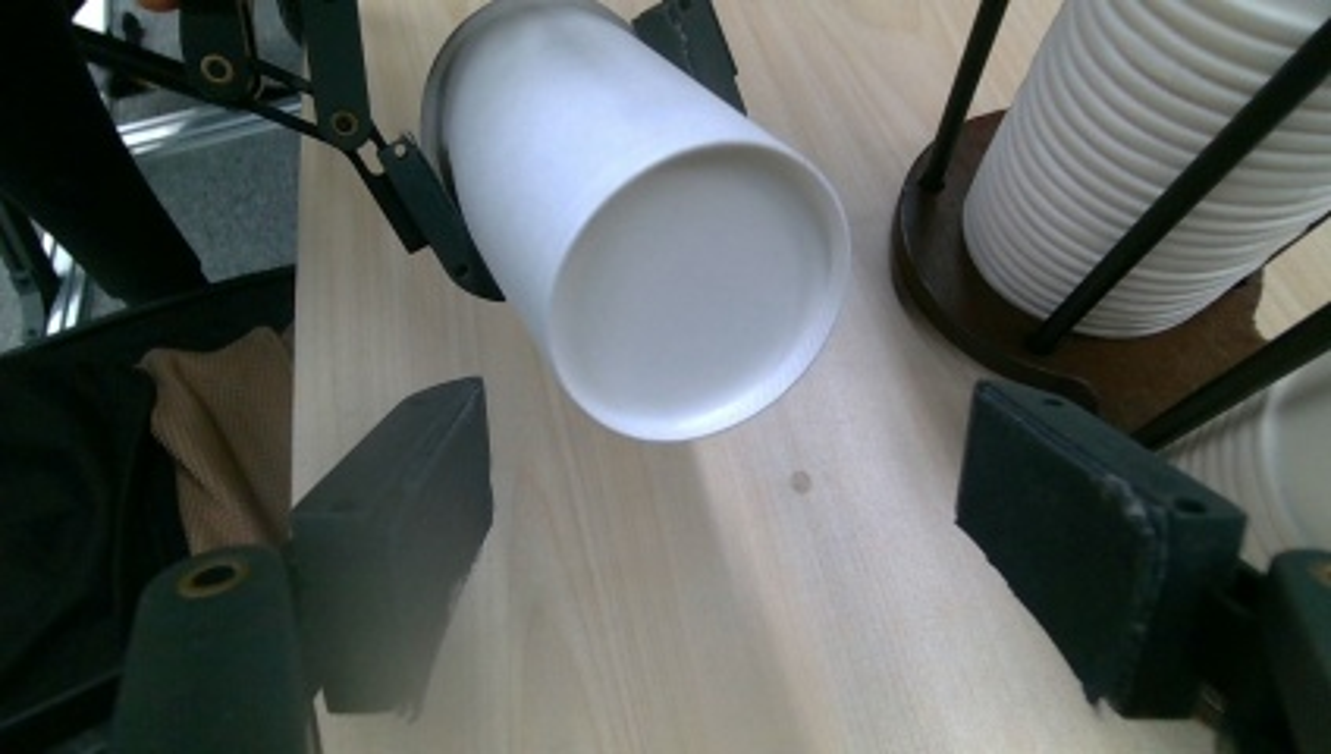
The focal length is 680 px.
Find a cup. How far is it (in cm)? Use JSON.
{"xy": [657, 221], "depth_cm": 10.2}
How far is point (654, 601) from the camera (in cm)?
18.6
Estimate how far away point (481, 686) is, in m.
0.180
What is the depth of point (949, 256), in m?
0.214
